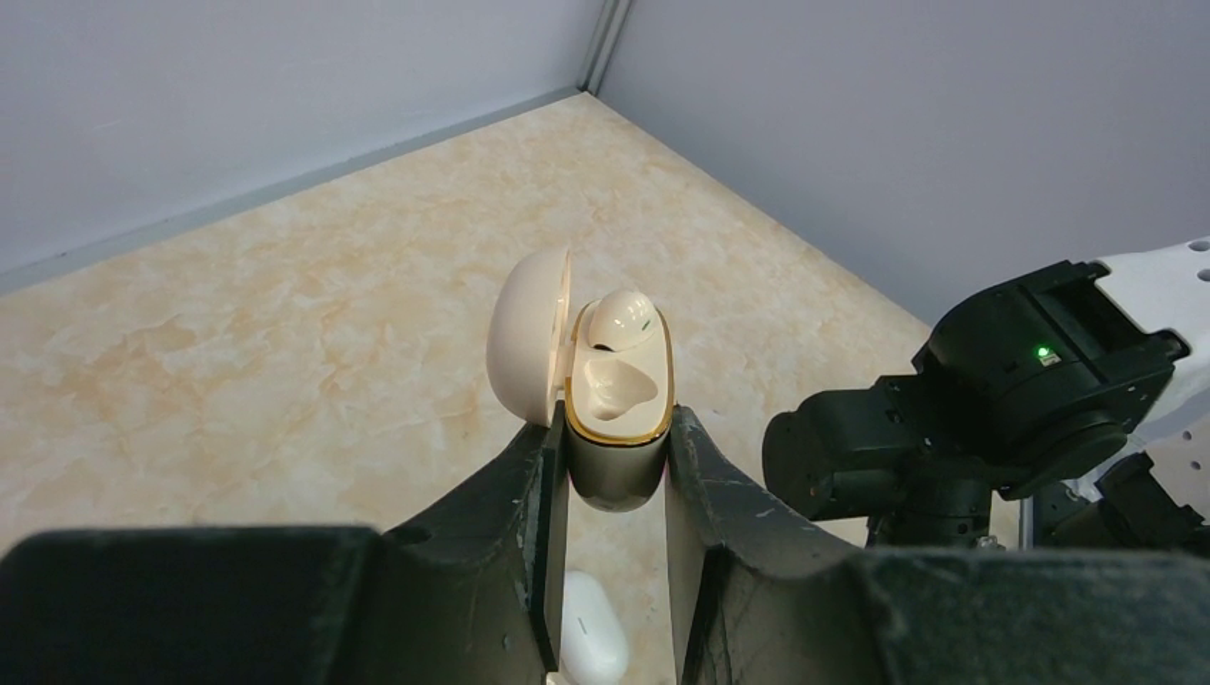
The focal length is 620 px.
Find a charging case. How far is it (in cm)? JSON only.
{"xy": [544, 363], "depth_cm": 11.7}
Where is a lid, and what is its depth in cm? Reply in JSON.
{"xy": [535, 293], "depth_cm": 12.4}
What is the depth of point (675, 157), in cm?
84.6
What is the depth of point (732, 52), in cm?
81.5
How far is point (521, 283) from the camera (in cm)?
12.5
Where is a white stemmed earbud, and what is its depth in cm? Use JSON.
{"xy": [624, 321], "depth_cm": 13.9}
